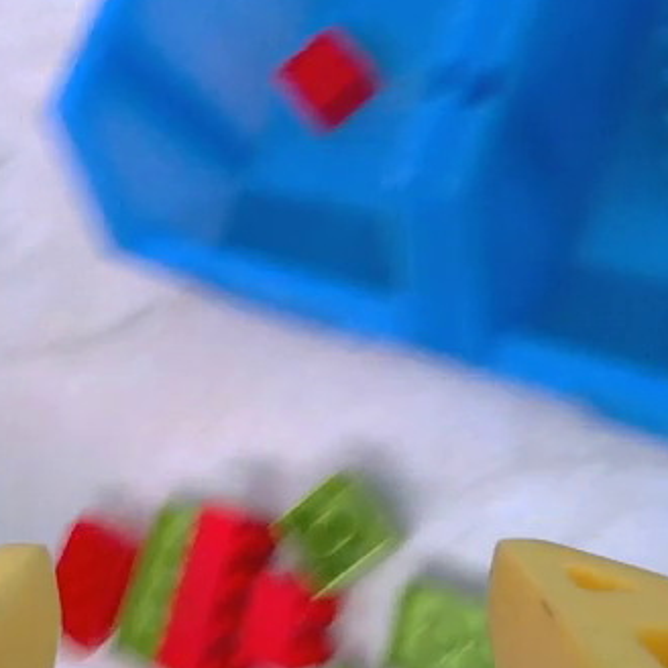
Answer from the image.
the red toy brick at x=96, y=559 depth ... 33 centimeters
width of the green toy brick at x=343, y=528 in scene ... 3 centimeters
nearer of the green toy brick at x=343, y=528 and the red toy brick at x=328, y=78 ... the green toy brick
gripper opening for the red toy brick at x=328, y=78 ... 3 centimeters
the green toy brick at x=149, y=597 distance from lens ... 33 centimeters
